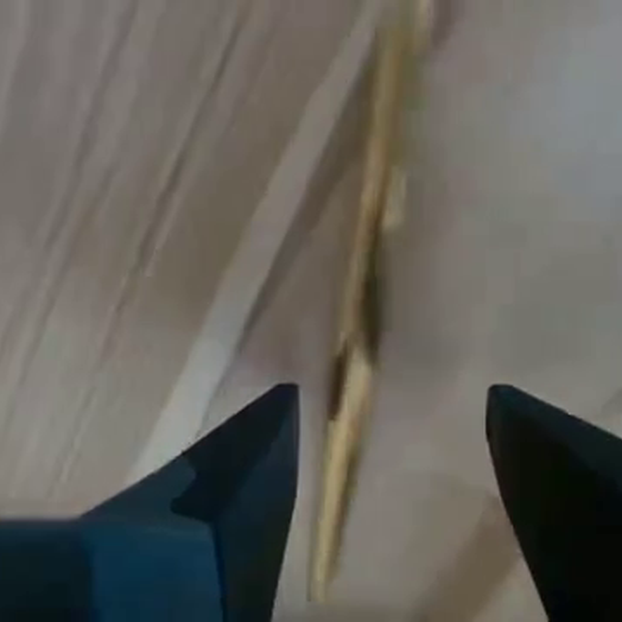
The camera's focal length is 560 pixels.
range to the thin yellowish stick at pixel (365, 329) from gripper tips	2cm
